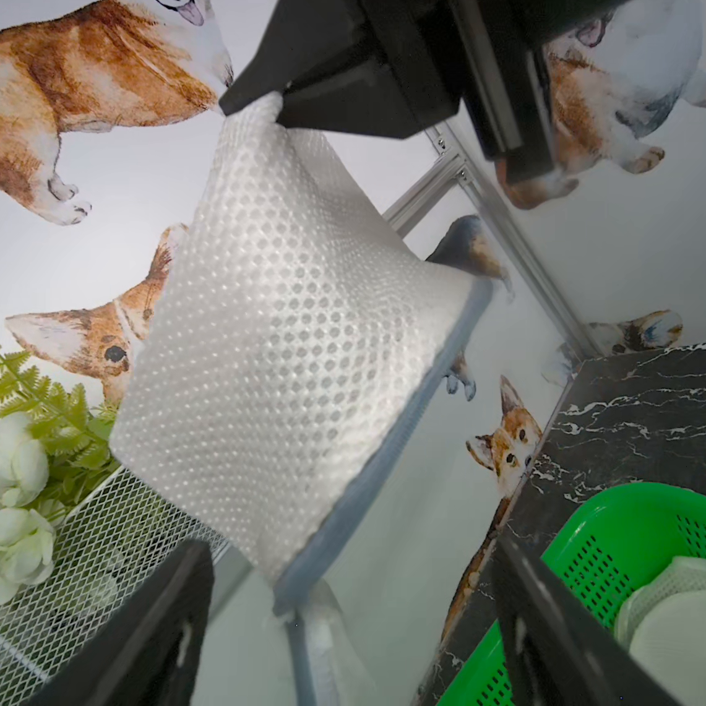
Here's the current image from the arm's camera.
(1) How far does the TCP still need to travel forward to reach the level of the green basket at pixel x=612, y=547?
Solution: Roughly 21.0cm
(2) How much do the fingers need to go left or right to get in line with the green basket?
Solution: Right: 25.5cm
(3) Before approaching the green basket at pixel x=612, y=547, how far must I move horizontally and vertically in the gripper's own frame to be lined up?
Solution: Right: 25.5cm; down: 27.8cm
